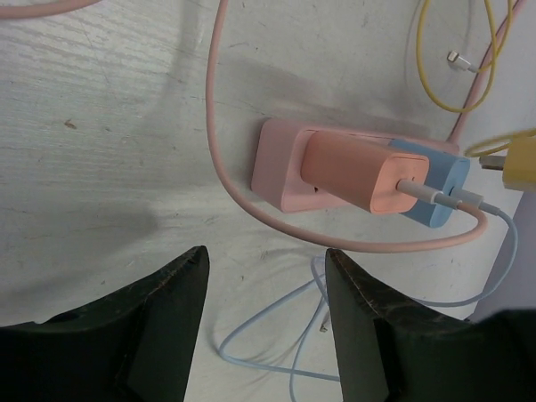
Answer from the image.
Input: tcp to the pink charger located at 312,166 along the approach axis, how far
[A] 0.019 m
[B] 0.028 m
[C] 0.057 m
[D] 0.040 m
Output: D
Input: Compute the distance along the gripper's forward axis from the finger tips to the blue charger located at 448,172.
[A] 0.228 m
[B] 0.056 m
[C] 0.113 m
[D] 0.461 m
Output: B
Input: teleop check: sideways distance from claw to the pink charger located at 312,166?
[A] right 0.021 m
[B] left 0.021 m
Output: A
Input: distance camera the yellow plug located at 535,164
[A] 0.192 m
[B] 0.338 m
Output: A
